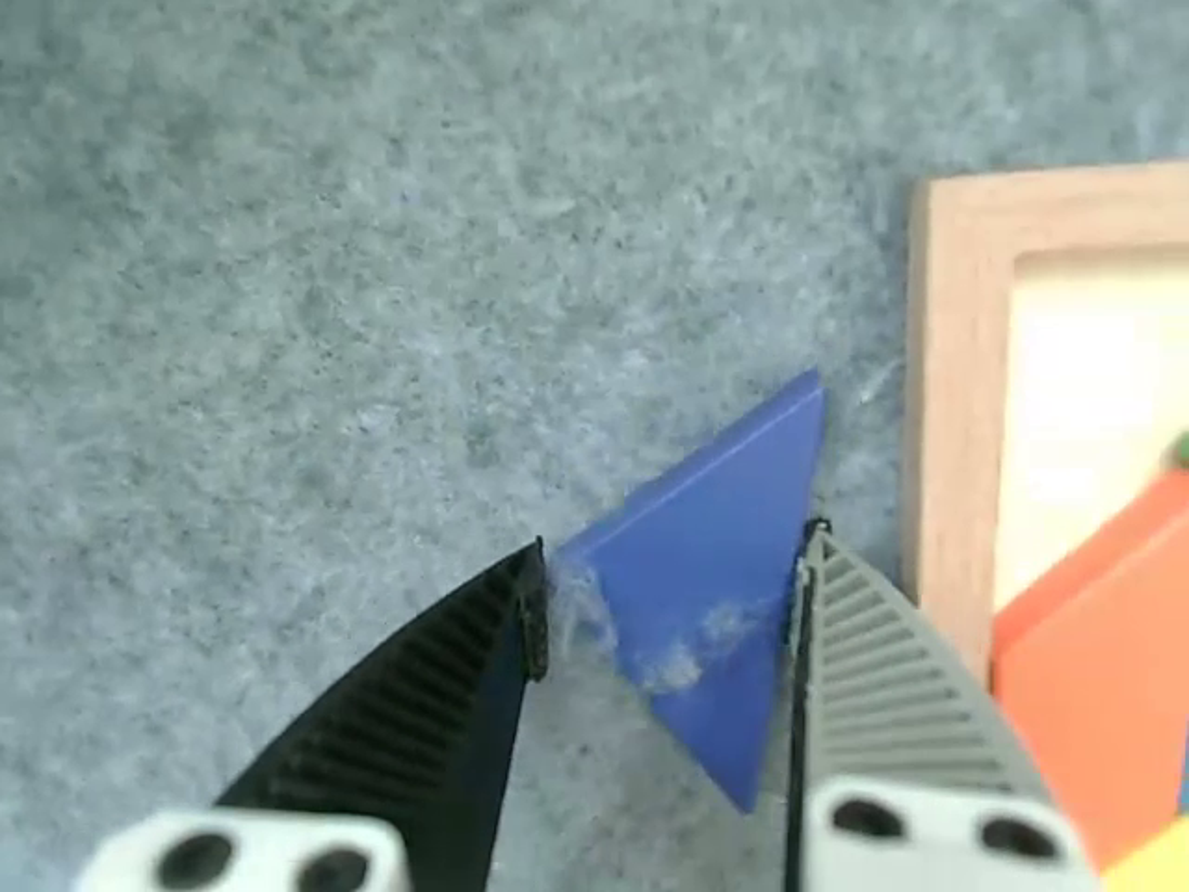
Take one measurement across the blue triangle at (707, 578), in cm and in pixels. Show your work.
Real size ~ 3.3 cm
Opposite edges: (562, 553), (790, 593)
Apparent size = sqrt((790 - 562)**2 + (593 - 553)**2) = 231 px
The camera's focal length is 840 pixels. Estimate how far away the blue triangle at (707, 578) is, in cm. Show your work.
Distance = focal length * real size / apparent size = 840 * 3.3 / 231 = 12.0 cm
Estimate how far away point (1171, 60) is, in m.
0.100
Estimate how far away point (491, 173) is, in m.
0.111
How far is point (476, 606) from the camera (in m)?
0.112
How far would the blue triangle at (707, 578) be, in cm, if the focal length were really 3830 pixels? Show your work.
Distance = focal length * real size / apparent size = 3830 * 3.3 / 231 = 54.7 cm
